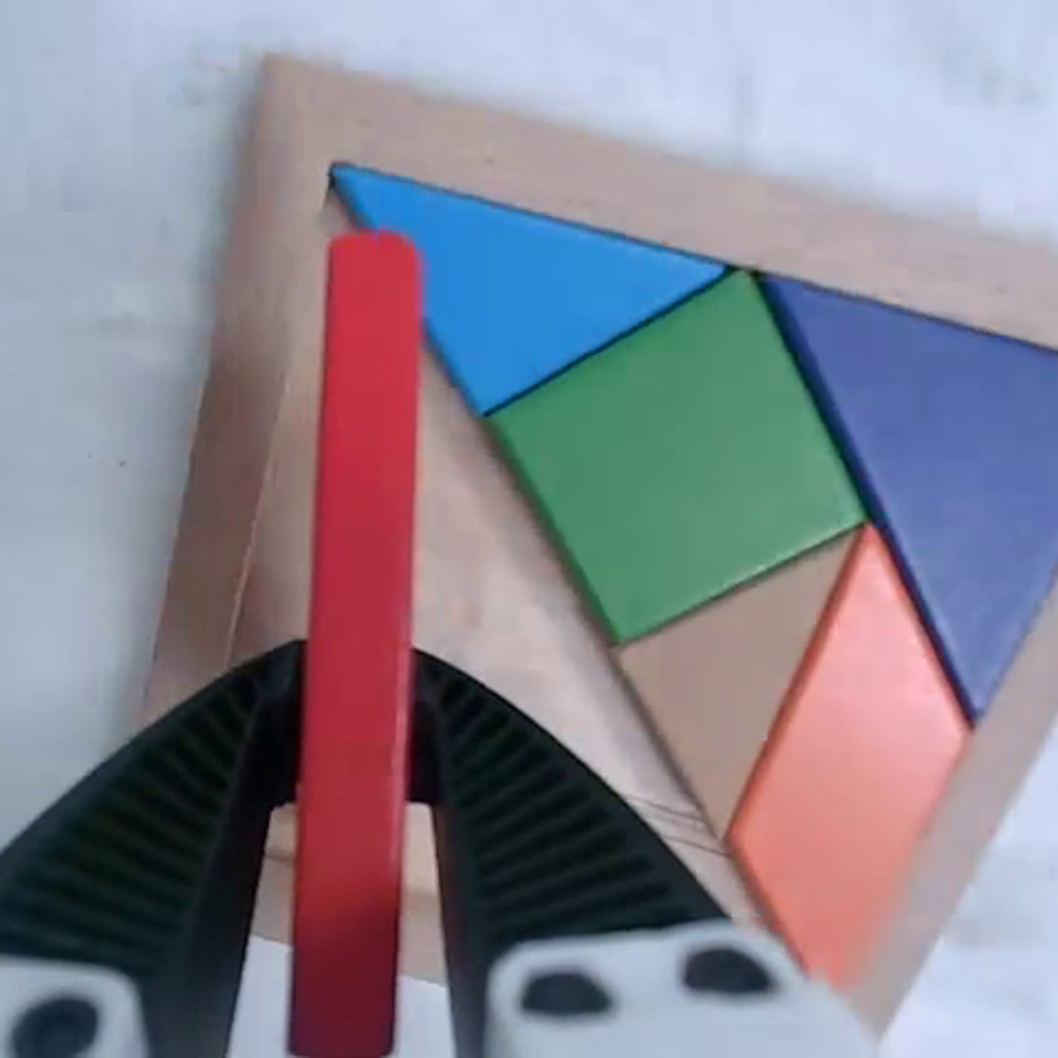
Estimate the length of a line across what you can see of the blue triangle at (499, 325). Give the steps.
Physical size ≈ 2.4 cm
Opposite edges: (478, 410), (529, 214)
Size in pixels = √((529 − 478)² + (410 − 214)²) = 203 px
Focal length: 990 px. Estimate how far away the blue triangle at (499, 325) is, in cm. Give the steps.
Distance = focal length × physical size / size in pixels = 990 × 2.4 / 203 = 11.7 cm
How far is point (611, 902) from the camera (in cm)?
8.5
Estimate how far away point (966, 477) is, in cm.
12.6
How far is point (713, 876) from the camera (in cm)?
14.9
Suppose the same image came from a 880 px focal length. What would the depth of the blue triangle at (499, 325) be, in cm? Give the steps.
Distance = focal length × physical size / size in pixels = 880 × 2.4 / 203 = 10.4 cm
